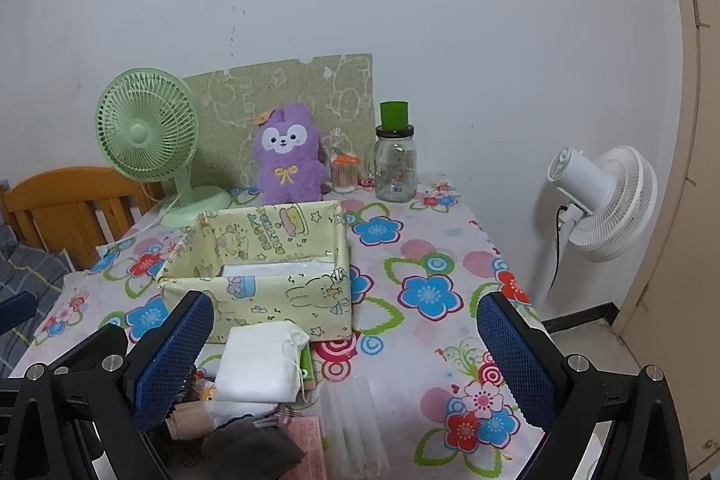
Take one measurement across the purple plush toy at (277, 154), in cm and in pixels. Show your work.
Actual size ≈ 13.4 cm
Edges: (253, 156), (319, 151)
Size in the image = √((319 − 253)² + (156 − 151)²) = 66 px
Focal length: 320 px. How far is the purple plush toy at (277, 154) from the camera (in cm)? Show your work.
Distance from the camera = focal length × actual size / size in the image = 320 × 13.4 / 66 = 65.0 cm
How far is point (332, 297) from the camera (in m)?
0.287
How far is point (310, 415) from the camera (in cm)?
23.9
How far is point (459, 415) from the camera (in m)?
0.222
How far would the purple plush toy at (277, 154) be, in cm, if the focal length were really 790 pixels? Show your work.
Distance from the camera = focal length × actual size / size in the image = 790 × 13.4 / 66 = 160.4 cm
